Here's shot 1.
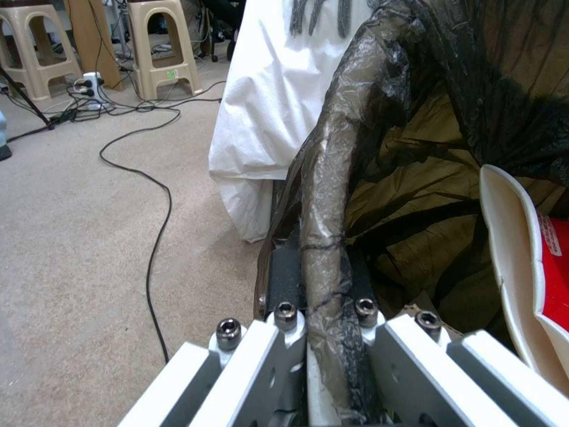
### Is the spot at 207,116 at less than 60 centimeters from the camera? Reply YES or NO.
NO

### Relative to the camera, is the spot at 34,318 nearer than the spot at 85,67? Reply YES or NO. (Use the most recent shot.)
YES

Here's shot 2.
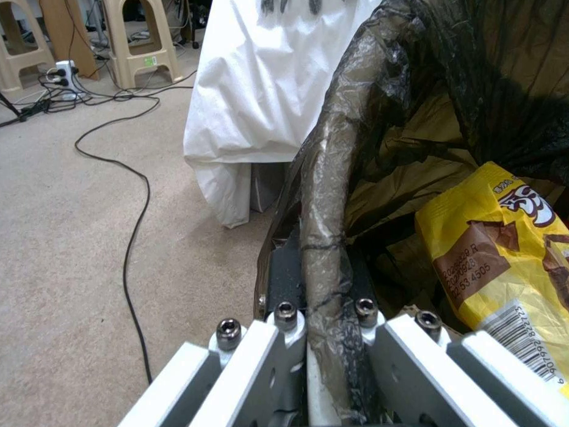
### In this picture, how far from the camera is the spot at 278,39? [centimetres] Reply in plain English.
The distance from the camera to the spot at 278,39 is 49.0 centimeters.

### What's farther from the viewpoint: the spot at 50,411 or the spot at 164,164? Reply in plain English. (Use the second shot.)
Between the spot at 164,164 and the spot at 50,411, the one that lies farther from the camera is the spot at 164,164.

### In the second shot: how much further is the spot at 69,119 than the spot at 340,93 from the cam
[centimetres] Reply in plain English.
The depth gap between the spot at 340,93 and the farther spot at 69,119 is 116.8 centimeters.

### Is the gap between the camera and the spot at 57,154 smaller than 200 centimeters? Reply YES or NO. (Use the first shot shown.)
YES

